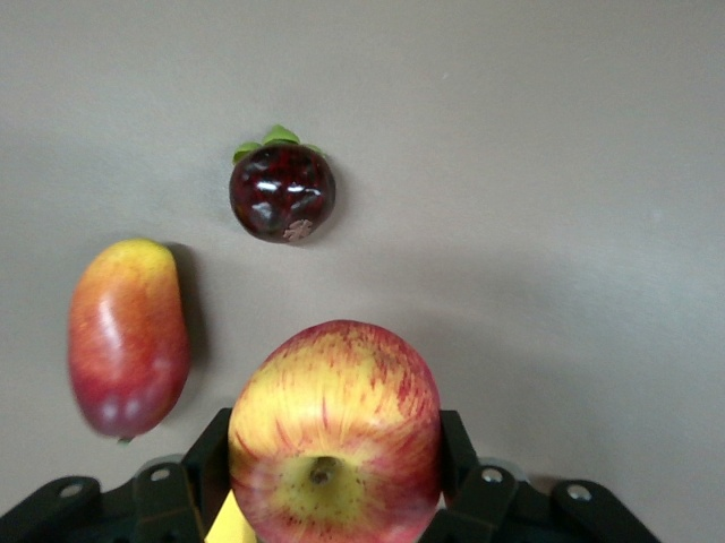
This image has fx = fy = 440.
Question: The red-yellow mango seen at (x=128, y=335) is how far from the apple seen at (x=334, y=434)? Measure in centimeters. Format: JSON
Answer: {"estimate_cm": 17.5}

